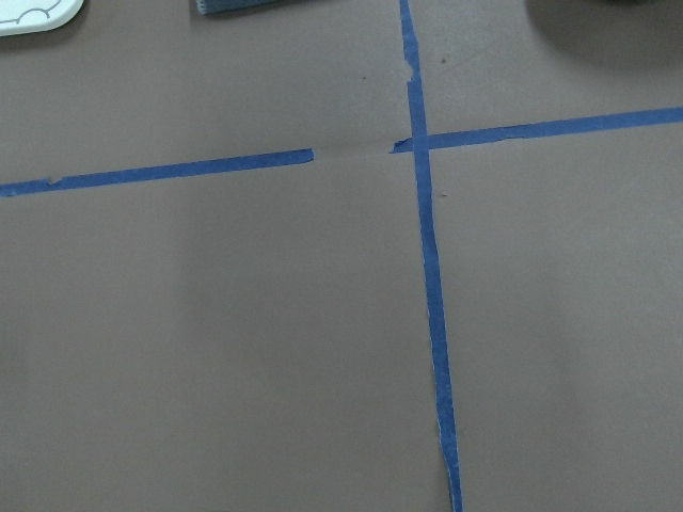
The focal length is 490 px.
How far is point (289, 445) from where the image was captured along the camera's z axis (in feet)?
0.996

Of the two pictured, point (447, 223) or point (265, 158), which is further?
point (265, 158)

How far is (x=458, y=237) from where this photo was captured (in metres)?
0.314

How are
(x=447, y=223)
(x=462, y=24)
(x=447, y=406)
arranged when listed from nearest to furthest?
1. (x=447, y=406)
2. (x=447, y=223)
3. (x=462, y=24)

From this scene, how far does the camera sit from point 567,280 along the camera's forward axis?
0.987ft

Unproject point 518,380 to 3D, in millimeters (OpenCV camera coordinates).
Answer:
(104, 75, 294)

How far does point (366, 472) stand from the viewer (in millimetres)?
295

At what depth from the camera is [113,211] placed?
347 millimetres

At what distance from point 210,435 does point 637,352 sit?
0.263 meters

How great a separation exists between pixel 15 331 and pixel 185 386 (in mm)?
130

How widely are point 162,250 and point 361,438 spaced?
181 mm

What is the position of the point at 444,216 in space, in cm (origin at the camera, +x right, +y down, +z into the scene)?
(6.5, -2.5, 31.7)

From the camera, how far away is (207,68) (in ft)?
1.175

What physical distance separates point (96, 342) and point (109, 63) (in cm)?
20.7

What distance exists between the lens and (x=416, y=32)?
343 mm

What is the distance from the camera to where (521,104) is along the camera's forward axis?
32.4 cm

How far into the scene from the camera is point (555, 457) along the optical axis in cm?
28.4

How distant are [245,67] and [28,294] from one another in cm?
22.1

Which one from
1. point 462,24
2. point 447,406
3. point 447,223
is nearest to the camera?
point 447,406

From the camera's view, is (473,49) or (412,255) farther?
(473,49)

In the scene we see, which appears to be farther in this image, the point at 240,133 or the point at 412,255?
the point at 240,133

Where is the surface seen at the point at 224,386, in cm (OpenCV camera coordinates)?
(-7.5, 8.5, 31.5)

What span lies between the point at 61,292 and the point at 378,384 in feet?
0.741
